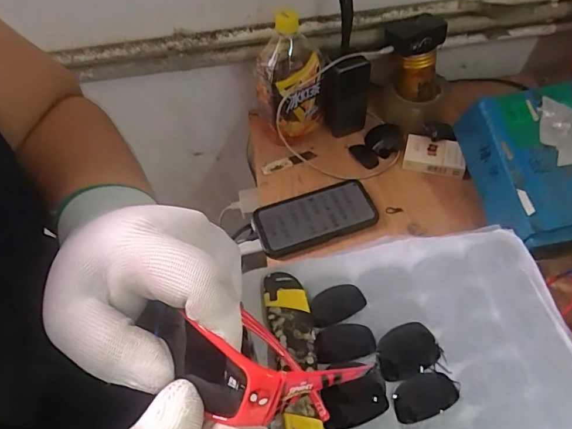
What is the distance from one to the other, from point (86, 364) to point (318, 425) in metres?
0.217

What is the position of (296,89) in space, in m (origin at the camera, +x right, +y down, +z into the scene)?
(0.015, -0.175, 0.620)

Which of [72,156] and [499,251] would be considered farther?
[499,251]

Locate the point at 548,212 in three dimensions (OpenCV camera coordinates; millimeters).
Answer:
(298, -2, 499)

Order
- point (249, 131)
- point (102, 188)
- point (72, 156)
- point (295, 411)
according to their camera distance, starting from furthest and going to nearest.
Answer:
1. point (249, 131)
2. point (295, 411)
3. point (72, 156)
4. point (102, 188)

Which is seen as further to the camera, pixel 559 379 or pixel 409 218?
pixel 409 218

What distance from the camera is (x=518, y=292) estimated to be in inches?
16.45

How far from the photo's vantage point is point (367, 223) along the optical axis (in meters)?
0.613

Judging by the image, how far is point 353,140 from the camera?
2.344 ft

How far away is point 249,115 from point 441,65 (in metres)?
0.348

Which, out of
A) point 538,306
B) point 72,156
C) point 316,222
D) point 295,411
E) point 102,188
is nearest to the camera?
point 102,188

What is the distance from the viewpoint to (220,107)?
29.18 inches

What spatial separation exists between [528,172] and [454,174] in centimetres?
14.0

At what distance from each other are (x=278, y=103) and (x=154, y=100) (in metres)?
0.207

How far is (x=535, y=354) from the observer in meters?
0.380

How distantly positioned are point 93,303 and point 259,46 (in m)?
0.566

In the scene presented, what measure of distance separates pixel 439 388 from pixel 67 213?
323 mm

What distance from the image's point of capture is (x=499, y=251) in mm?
446

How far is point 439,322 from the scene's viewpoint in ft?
1.337

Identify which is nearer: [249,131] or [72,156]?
[72,156]

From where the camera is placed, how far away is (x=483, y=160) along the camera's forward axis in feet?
1.828

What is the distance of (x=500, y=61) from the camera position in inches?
30.59

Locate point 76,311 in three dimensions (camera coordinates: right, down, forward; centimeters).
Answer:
(-8.9, 4.1, 19.3)
